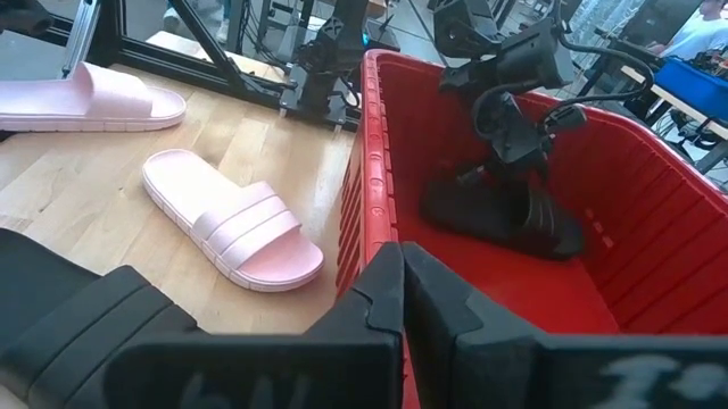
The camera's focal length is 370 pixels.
From this vantage point, how far off is the bin located at column 643, row 285, in mm?
497 millimeters

From this vantage point, how far off is the pink strap located at column 262, row 236, in mm?
391 millimeters

From this vantage point, how far off is the black slide located at column 512, row 216, in mm?
562 millimeters

